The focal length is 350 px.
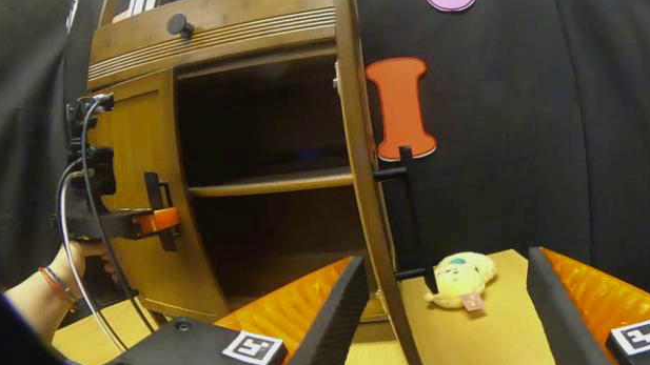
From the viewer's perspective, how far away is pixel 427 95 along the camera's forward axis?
931mm

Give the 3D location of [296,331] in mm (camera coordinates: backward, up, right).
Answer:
(-104, -57, -14)

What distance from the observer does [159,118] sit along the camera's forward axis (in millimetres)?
536

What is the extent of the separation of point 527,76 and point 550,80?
0.260ft

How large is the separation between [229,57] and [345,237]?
23.88 inches

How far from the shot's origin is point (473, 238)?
0.972 metres

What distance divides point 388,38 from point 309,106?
35.6 cm

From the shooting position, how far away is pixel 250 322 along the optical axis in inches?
4.37

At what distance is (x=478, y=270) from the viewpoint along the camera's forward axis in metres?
0.713

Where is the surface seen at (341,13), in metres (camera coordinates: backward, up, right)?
(-0.208, 0.132, 0.005)

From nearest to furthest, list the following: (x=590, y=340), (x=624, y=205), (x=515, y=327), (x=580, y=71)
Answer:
1. (x=590, y=340)
2. (x=515, y=327)
3. (x=624, y=205)
4. (x=580, y=71)

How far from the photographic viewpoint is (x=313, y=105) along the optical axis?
873 mm

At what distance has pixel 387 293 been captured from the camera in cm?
23.3

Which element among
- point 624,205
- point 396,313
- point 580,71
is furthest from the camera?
point 580,71

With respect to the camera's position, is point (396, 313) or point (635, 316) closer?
point (635, 316)

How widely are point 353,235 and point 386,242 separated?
2.291 ft

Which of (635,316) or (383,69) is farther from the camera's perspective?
(383,69)

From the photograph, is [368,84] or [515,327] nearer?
[515,327]

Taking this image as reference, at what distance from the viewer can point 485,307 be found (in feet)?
2.064

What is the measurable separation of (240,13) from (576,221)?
110.5cm

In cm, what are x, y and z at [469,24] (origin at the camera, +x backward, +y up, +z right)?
(-86.3, 55.7, 43.0)

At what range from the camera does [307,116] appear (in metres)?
0.884

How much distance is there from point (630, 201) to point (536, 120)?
41.1 centimetres
